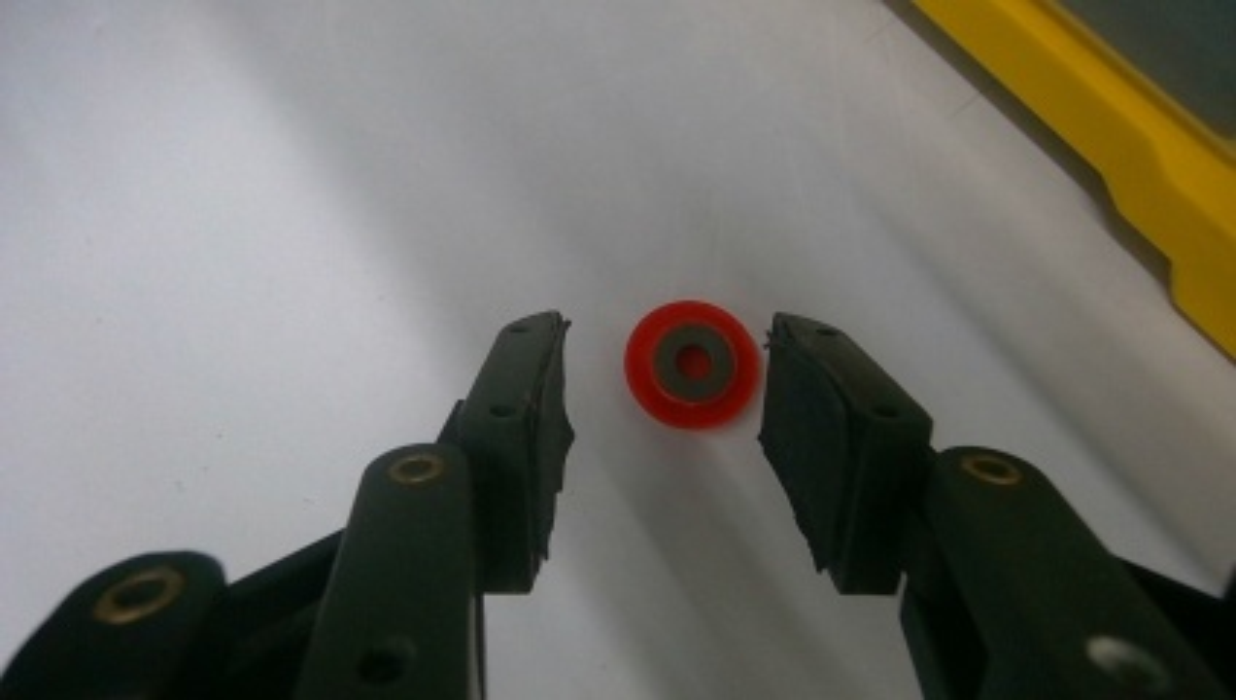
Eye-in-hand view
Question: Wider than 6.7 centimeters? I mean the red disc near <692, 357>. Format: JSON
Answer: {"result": false}

